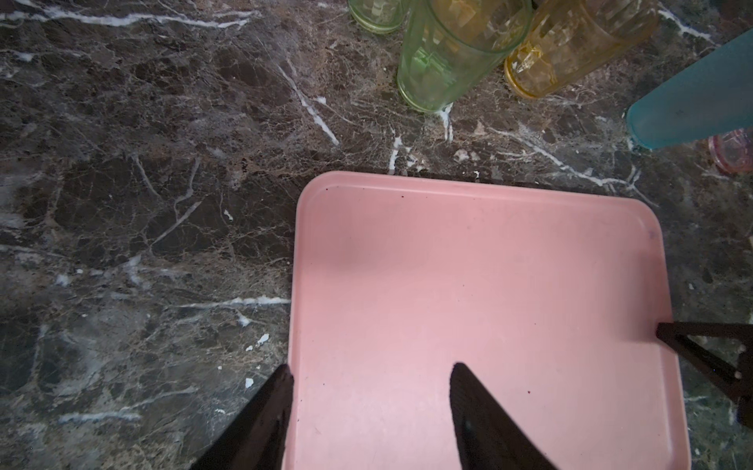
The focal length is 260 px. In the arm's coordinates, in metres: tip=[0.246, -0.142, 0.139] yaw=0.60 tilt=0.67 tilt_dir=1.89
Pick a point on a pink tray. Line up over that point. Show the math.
Pink tray: pixel (516, 281)
Where the gripper would land: (331, 321)
Gap right in the picture: about 0.177 m
Gap up in the picture: about 0.028 m
Picture right, in the arm's axes = (cos(yaw), sin(yaw)) = (cos(0.60), sin(0.60)) = (0.825, 0.565)
Picture up, in the arm's axes = (-sin(yaw), cos(yaw)) = (-0.565, 0.825)
Move = gap right * picture right + gap up * picture up = 0.177 * (0.825, 0.565) + 0.028 * (-0.565, 0.825) = (0.130, 0.123) m
Goal = tip + move = (0.246, -0.142) + (0.130, 0.123) = (0.376, -0.019) m
Distance to move = sqrt(0.130^2 + 0.123^2) = 0.179 m
Already lined up (within 0.02 m)? 0.179 >= 0.02, so no
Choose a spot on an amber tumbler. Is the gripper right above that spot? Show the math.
Amber tumbler: pixel (581, 31)
Where the gripper would land: (331, 321)
Gap right in the picture: about 0.182 m
Gap up in the picture: about 0.210 m
Picture right, in the arm's axes = (cos(yaw), sin(yaw)) = (cos(0.60), sin(0.60)) = (0.825, 0.565)
Picture up, in the arm's axes = (-sin(yaw), cos(yaw)) = (-0.565, 0.825)
Move = gap right * picture right + gap up * picture up = 0.182 * (0.825, 0.565) + 0.210 * (-0.565, 0.825) = (0.032, 0.276) m
Goal = tip + move = (0.246, -0.142) + (0.032, 0.276) = (0.278, 0.134) m
Distance to move = sqrt(0.032^2 + 0.276^2) = 0.278 m
Lined up (within 0.02 m)? 0.278 >= 0.02, so no
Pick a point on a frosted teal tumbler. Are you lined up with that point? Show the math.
Frosted teal tumbler: pixel (668, 124)
Where the gripper would land: (331, 321)
Gap right in the picture: about 0.349 m
Gap up in the picture: about 0.181 m
Picture right, in the arm's axes = (cos(yaw), sin(yaw)) = (cos(0.60), sin(0.60)) = (0.825, 0.565)
Picture up, in the arm's axes = (-sin(yaw), cos(yaw)) = (-0.565, 0.825)
Move = gap right * picture right + gap up * picture up = 0.349 * (0.825, 0.565) + 0.181 * (-0.565, 0.825) = (0.186, 0.347) m
Goal = tip + move = (0.246, -0.142) + (0.186, 0.347) = (0.432, 0.205) m
Distance to move = sqrt(0.186^2 + 0.347^2) = 0.394 m
Lined up (within 0.02 m)? 0.394 >= 0.02, so no
